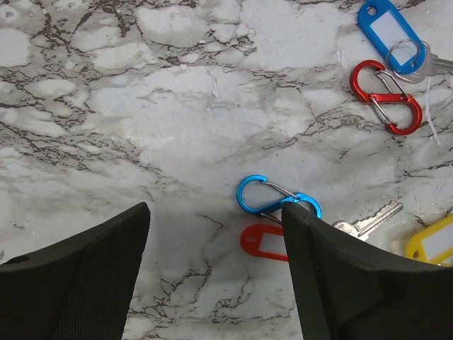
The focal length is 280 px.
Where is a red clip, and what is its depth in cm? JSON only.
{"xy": [370, 98], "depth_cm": 15.5}
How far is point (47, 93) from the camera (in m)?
0.155
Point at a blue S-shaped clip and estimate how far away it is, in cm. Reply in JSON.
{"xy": [265, 210], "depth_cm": 16.2}
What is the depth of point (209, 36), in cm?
15.7
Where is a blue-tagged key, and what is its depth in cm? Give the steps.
Location: (384, 26)
Edges: (375, 48), (407, 23)
Span in pixels = √((407 - 375)² + (48 - 23)²) = 41 px
True span ≈ 2.3 cm
Distance from the camera = focal length × true span / span in pixels = 280 × 2.3 / 41 = 15.7 cm
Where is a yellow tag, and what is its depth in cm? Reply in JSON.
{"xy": [432, 246], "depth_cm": 16.0}
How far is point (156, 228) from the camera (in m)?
0.161
